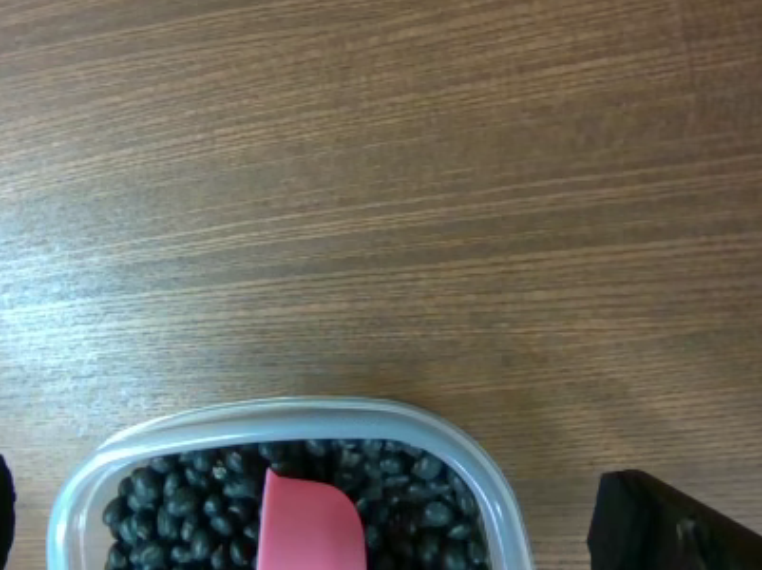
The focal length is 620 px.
Query: I want to know the distance between the gripper fingertips and the bowl near column 287, row 417. Use centimeters.
Result: The distance separating the bowl near column 287, row 417 from the fingertips is 10.4 centimetres.
Query: Which vertical adjustment, up or down in the camera picture, aims the jaws straight at the scoop near column 312, row 538?
Result: In the wrist camera image, pointing straight at the scoop near column 312, row 538 requires the gripper to move down.
